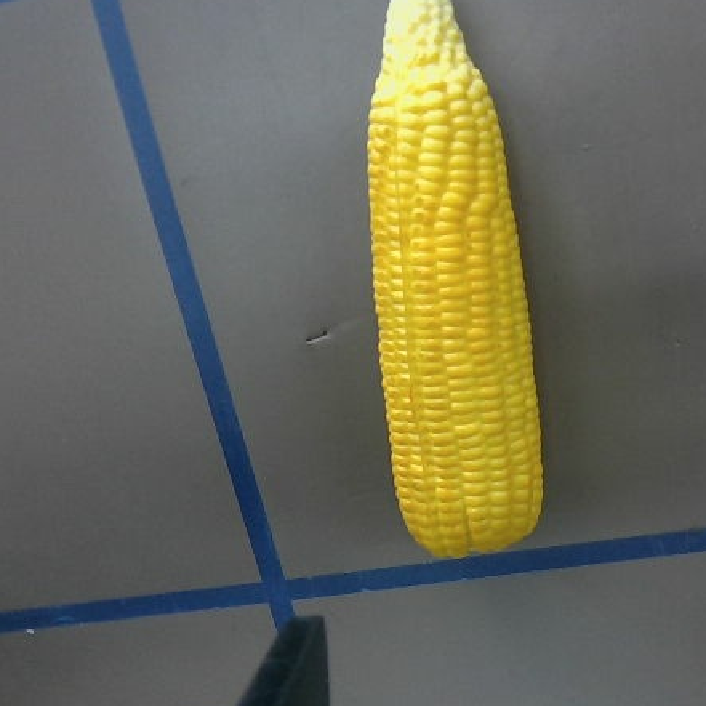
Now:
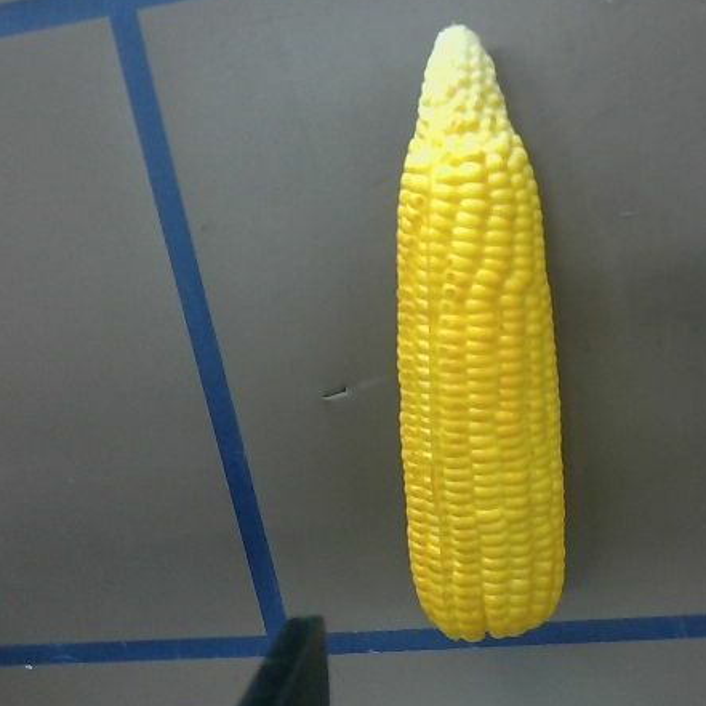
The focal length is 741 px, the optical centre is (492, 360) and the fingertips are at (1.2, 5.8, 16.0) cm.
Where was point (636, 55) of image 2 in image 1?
out of view
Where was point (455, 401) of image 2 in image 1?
[429, 320]
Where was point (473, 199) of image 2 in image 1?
[436, 125]
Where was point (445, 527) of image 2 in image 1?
[426, 445]
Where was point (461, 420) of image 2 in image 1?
[436, 338]
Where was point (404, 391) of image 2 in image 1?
[381, 319]
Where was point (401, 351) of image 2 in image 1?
[377, 281]
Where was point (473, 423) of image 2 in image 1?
[447, 341]
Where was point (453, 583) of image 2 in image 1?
[437, 499]
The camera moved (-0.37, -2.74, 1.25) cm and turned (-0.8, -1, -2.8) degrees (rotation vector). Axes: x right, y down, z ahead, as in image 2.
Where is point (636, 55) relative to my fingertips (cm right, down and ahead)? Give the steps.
Match in image 1: out of view, so can't triangulate
Depth ~ 22.1 cm
Right of the camera = (x - centre x) * depth / focal length = (636 - 492) * 22.1 / 741 = 4.3 cm
Down from the camera = (y - centre y) * depth / focal length = (55 - 360) * 22.1 / 741 = -9.1 cm
Offset = (right, down, depth) - fingertips = (4.3, -9.1, 22.1) - (1.2, 5.8, 16.0) = (3.1, -14.9, 6.1) cm
Between the fingers? no
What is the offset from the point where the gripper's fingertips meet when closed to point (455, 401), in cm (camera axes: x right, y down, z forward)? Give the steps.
Match in image 1: (429, 320)
Lens distortion: small
Without the rotation = (429, 320) rotated by (0.8, 1, 2.8) degrees = (444, 307)
Shift in y = 307 - 401 = -94 px
Pixels from centre = 307 - 360 = -53 px
Depth = (focal length * move down - pixels from centre * move ahead) / shift = (741 * (-2.74) - (-53) * 1.25) / (-94) = (-2030.34 - (-66.25)) / (-94) = -1964.09 / (-94) = 20.9 cm
Right of the camera = (x - centre x) * depth / focal length = (455 - 492) * 20.9 / 741 = -1.0 cm
Down from the camera = (y - centre y) * depth / focal length = (401 - 360) * 20.9 / 741 = 1.2 cm
Offset = (right, down, depth) - fingertips = (-1.0, 1.2, 20.9) - (1.2, 5.8, 16.0) = (-2.2, -4.6, 4.9) cm
Between the fingers? no
